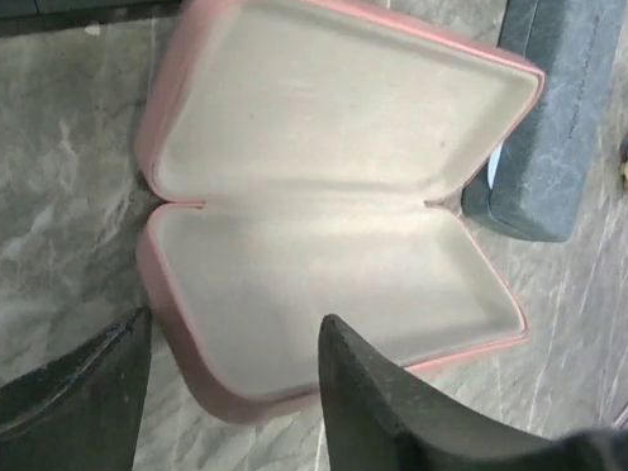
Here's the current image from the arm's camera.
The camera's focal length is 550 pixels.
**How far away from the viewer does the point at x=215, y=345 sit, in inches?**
5.8

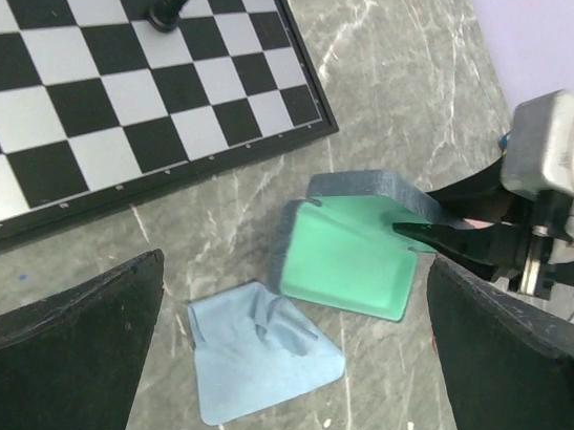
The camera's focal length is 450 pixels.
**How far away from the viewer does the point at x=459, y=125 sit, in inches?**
23.3

